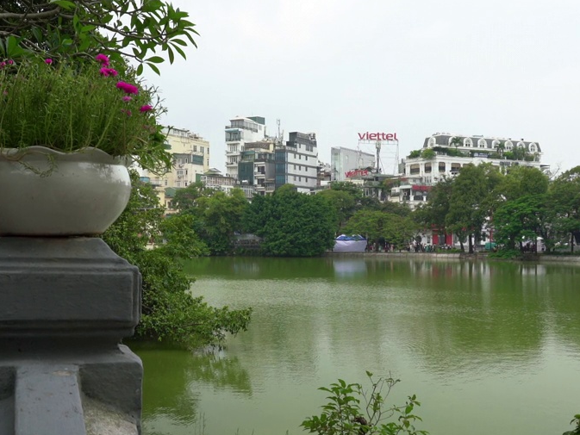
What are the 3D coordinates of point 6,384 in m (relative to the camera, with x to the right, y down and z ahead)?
(-0.56, 0.33, 1.38)

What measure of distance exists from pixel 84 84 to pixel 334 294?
723 inches

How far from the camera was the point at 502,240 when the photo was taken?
43.2 m

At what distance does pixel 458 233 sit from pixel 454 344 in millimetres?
35572

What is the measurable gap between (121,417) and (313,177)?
238ft

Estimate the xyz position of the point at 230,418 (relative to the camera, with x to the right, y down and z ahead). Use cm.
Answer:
(-55, 187, 664)

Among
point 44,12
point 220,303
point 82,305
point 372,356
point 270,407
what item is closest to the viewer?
point 82,305

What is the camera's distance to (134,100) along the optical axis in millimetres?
1685

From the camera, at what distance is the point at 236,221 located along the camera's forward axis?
49.2 metres

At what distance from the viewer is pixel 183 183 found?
6824cm

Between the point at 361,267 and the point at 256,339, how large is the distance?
83.5 ft

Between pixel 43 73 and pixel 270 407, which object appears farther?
pixel 270 407

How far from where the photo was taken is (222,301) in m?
16.6

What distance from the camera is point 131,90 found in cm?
167

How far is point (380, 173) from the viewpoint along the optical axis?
7476cm

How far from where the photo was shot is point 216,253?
49244 millimetres

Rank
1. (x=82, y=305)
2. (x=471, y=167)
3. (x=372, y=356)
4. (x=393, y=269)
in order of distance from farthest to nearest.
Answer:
1. (x=471, y=167)
2. (x=393, y=269)
3. (x=372, y=356)
4. (x=82, y=305)

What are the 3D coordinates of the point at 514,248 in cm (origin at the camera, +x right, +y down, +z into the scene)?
(1311, 184, 4287)

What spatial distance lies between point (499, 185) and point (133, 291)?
4485 cm

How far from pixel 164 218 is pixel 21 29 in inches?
216

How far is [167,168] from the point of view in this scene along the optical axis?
240 centimetres

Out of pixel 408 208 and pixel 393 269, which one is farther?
pixel 408 208

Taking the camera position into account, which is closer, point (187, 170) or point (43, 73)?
point (43, 73)
